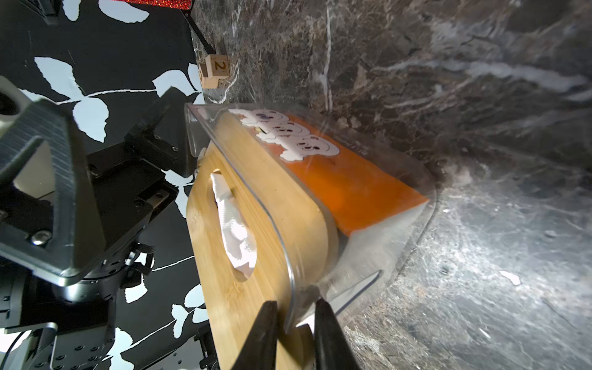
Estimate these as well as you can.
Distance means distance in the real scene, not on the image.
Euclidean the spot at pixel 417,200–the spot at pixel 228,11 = 36 centimetres
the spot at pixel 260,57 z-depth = 26 centimetres
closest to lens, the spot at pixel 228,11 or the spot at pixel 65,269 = The spot at pixel 65,269
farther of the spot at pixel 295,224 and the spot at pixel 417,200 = The spot at pixel 417,200
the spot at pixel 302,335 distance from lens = 9 centimetres
